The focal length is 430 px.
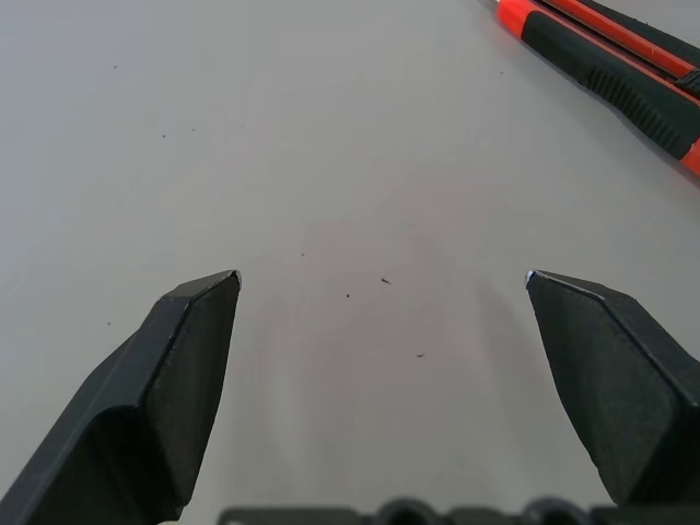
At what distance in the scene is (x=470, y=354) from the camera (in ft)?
0.441

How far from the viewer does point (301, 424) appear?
0.131 meters

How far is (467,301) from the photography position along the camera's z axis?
14.4 centimetres

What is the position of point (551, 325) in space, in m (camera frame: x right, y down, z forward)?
(0.043, 0.013, 0.092)

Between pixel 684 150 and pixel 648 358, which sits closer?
pixel 648 358

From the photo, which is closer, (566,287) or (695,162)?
(566,287)

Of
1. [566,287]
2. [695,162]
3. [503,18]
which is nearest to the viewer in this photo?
[566,287]

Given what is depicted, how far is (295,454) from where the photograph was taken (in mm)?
127

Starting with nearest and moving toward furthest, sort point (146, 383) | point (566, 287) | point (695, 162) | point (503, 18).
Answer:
point (146, 383) → point (566, 287) → point (695, 162) → point (503, 18)

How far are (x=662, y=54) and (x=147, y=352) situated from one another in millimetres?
210

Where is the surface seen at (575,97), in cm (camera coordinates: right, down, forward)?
(9.7, -7.2, 18.3)

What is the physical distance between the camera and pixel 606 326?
7.3cm

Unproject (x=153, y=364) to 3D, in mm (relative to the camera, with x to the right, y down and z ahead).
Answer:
(-28, 14, 62)

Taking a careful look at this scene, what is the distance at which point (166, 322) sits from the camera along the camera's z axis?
0.070 m

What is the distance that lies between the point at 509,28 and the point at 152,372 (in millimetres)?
213

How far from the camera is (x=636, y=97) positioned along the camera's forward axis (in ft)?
0.542

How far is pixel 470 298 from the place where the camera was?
145 millimetres

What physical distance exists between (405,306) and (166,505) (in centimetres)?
9.7

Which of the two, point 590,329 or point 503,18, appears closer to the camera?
point 590,329

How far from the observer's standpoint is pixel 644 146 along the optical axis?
17.0 cm

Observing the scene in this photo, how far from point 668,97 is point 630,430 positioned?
0.484ft

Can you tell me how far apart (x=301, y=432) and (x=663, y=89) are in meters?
0.179

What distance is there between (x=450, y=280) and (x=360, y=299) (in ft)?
0.104
